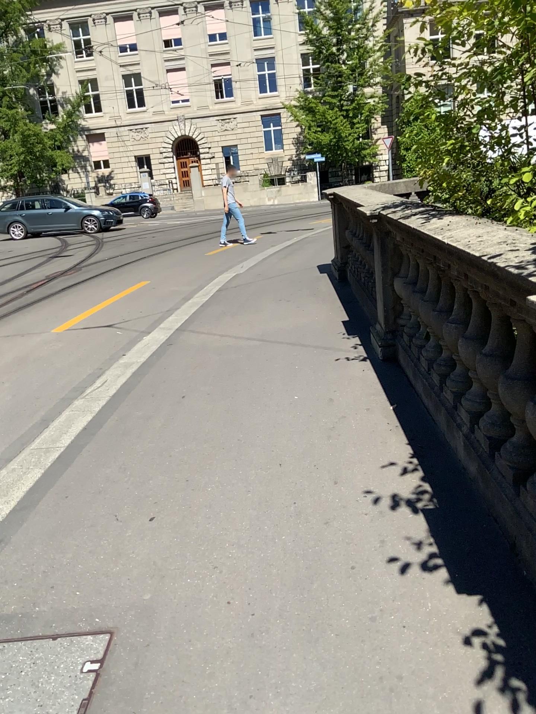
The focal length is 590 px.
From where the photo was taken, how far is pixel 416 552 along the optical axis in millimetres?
2191

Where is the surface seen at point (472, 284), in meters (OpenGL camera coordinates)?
(0.79, 0.27, -2.32)

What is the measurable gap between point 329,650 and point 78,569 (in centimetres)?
109

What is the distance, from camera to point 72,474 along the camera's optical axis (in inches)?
124

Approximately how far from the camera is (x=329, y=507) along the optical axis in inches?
100

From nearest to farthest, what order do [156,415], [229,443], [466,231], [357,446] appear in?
1. [466,231]
2. [357,446]
3. [229,443]
4. [156,415]

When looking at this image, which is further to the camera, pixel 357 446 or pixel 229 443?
pixel 229 443

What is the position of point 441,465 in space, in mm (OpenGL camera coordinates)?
(803, -518, -2773)

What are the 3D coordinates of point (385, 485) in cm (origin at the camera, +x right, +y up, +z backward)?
(52, -59, -267)

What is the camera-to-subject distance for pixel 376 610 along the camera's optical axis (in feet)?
6.35

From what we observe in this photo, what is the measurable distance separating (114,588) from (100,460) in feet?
3.76

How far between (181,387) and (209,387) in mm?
229

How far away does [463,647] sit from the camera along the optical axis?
1.75 meters

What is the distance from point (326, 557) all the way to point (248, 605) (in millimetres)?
355

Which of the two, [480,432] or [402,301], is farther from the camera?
[402,301]

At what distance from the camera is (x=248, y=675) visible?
176 centimetres

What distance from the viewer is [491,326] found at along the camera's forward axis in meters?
2.31

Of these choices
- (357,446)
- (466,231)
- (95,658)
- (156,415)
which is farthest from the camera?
(156,415)

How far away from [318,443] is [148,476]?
0.90m

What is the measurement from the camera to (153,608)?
2090 mm

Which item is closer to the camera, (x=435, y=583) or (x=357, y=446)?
(x=435, y=583)

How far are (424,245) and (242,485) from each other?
1.60 m

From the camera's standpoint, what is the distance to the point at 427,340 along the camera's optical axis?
11.7 feet
